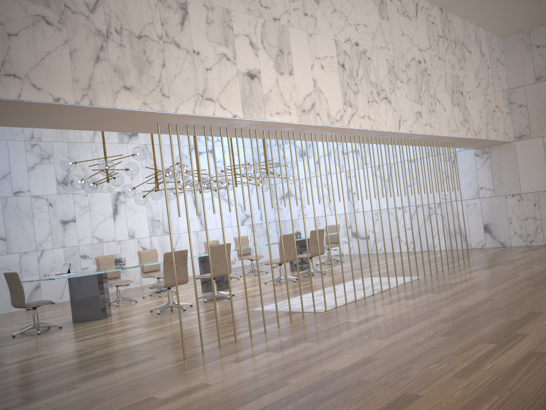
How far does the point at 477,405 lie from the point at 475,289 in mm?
4484

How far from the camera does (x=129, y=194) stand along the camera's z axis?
10563 millimetres

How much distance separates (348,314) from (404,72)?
14.4 ft

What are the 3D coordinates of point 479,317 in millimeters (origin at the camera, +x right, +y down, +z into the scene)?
(2252, 1229, 5814)

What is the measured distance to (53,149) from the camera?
12.8 metres

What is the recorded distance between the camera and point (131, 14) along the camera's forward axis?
203 inches

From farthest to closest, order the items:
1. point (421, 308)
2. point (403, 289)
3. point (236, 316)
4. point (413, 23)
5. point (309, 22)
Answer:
point (413, 23)
point (403, 289)
point (236, 316)
point (309, 22)
point (421, 308)

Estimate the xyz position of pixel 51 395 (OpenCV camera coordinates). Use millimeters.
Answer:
(-1977, 1698, 4852)

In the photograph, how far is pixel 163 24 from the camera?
5.44 meters

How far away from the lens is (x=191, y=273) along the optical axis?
50.3 ft

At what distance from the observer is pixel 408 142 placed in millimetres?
9461

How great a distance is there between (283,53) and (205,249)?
662cm

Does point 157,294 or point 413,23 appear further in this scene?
point 157,294

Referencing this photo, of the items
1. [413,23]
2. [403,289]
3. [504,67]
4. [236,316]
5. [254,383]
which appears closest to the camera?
[254,383]

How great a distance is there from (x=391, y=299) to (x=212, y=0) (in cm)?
460

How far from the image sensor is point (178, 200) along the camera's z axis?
567 centimetres

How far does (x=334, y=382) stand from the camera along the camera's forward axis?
13.8 ft

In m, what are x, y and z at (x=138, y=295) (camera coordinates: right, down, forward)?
(-3.00, 2.02, 12.10)

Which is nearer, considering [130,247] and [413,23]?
[413,23]

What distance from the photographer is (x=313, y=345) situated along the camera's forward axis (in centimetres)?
550

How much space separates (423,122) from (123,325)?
5.99 metres

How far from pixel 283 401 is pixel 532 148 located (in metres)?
10.8

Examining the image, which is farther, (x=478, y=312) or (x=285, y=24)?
(x=285, y=24)
